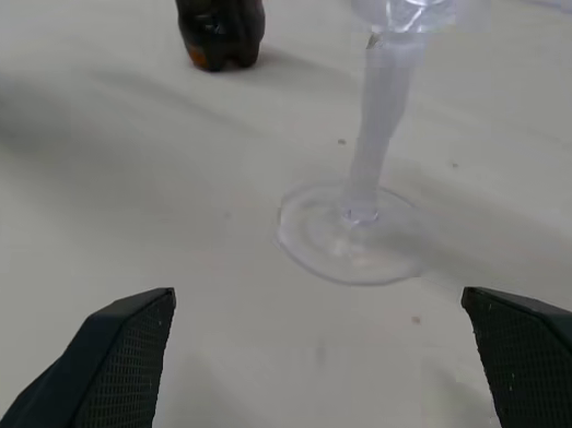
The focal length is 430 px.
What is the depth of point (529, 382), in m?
0.07
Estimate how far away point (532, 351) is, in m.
0.07
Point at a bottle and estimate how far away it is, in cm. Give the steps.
Pixel: (221, 30)
Endpoints: (182, 34), (263, 34)
Span in pixels = 263 - 182 = 81 px
Physical span ≈ 5.6 cm
Depth = focal length · physical span / span in pixels = 430 · 5.6 / 81 = 29.7 cm
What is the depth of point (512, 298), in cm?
8.8
